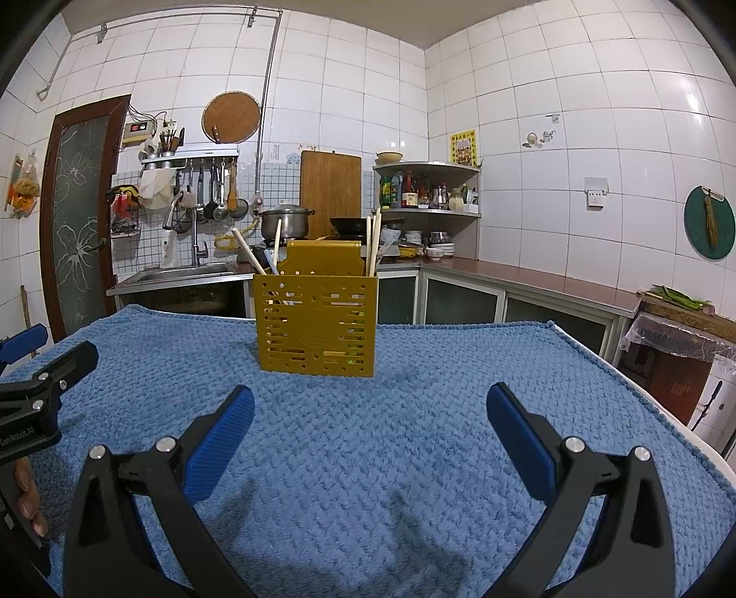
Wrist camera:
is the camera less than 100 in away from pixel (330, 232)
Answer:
yes
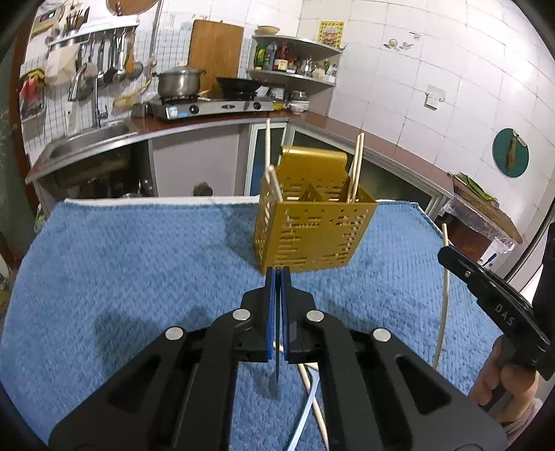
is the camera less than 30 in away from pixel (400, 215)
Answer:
yes
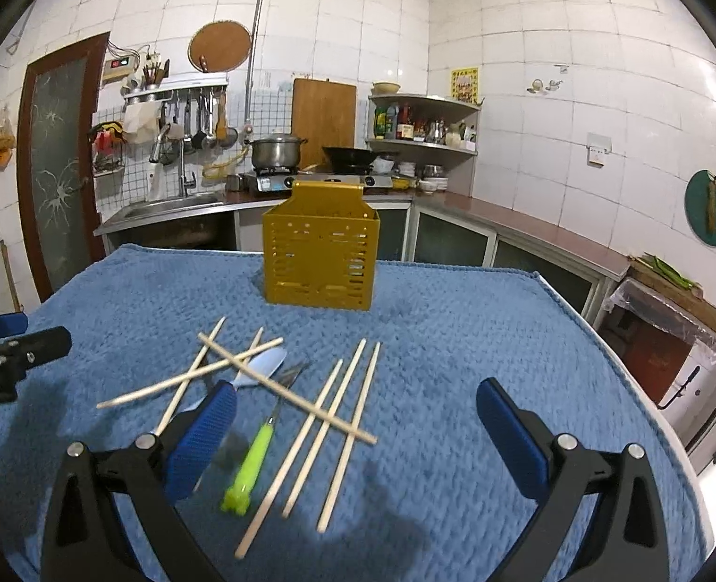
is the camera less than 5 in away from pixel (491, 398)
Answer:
yes
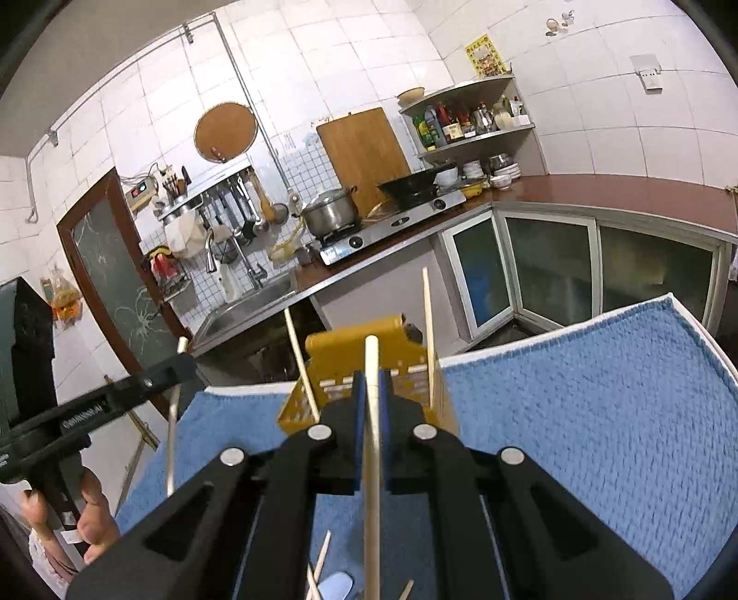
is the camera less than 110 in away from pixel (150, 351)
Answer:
yes
